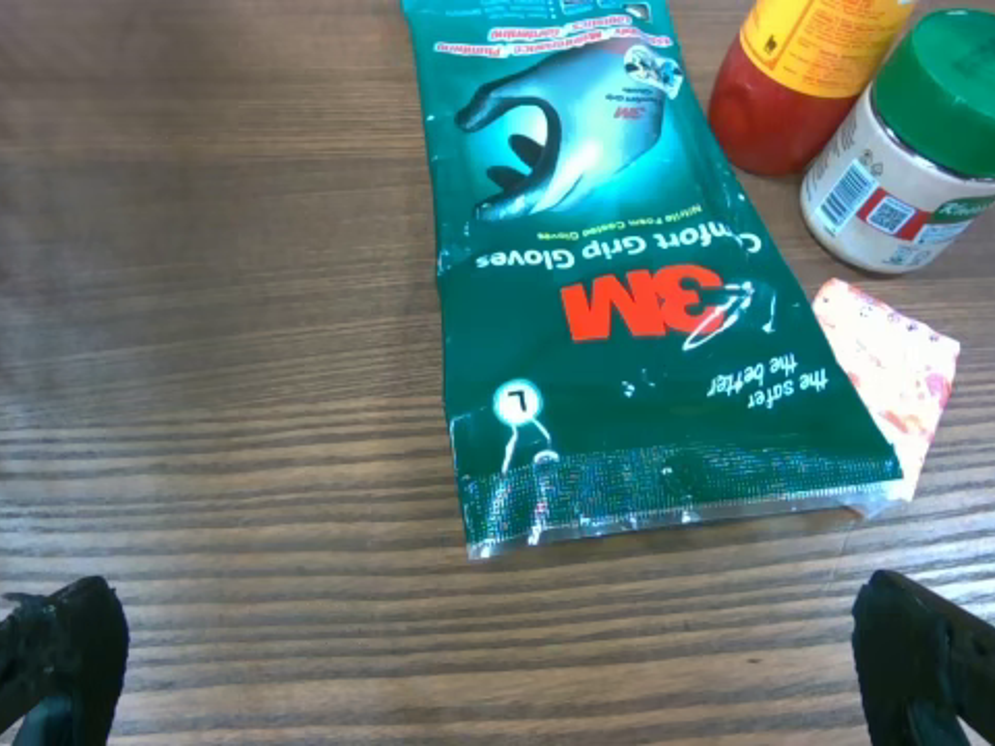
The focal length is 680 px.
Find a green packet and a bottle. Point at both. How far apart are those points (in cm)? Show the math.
Green packet: at (654, 405), depth ≈ 22.0 cm
Bottle: at (975, 100), depth ≈ 23.0 cm
Gap in the image plane ≈ 15.4 cm
Depth gap = 23.0 - 22.0 = 1.0 cm
Total distance = sqrt(gap in the image plane^2 + depth gap^2) = sqrt(15.4^2 + 1.0^2) = 15.4 cm
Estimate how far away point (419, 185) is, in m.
0.292
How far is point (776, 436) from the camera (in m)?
0.218
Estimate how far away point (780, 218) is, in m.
0.307
